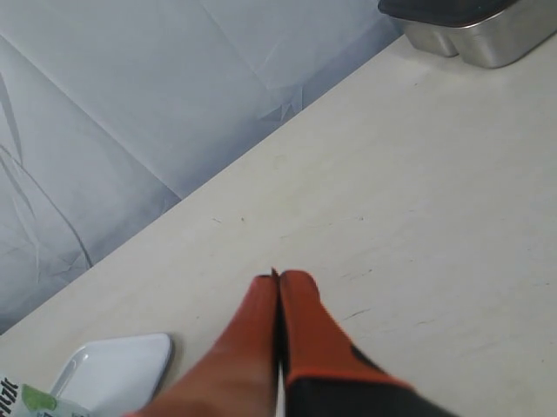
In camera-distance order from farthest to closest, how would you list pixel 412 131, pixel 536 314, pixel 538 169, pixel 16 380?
1. pixel 16 380
2. pixel 412 131
3. pixel 538 169
4. pixel 536 314

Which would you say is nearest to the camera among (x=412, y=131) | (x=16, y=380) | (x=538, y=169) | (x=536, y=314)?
(x=536, y=314)

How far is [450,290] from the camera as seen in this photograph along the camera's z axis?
1.042ft

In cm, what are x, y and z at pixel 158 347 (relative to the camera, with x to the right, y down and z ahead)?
(-12.7, 16.8, 46.2)

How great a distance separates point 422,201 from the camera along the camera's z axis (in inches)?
15.65

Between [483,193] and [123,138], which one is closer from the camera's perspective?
[483,193]

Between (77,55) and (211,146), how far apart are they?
24.4 cm

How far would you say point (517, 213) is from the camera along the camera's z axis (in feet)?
1.09

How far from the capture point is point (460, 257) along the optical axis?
0.33 metres

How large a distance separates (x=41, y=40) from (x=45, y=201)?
0.875 ft

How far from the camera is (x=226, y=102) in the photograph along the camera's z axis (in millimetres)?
722

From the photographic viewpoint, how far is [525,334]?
0.878 feet

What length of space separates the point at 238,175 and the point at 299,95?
0.19m

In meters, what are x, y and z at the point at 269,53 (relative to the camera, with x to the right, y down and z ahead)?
(-0.013, -0.225, 0.702)

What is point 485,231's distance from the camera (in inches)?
13.26

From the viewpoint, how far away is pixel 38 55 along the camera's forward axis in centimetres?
62.1

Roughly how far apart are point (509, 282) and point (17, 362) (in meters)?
0.68

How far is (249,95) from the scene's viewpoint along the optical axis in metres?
0.73

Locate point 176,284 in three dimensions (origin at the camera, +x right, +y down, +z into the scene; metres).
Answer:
(-0.129, 0.119, 0.548)

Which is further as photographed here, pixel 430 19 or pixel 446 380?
pixel 430 19

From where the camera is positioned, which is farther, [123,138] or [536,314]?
[123,138]

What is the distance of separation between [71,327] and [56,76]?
37.0 centimetres

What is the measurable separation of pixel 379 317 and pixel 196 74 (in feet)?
1.64
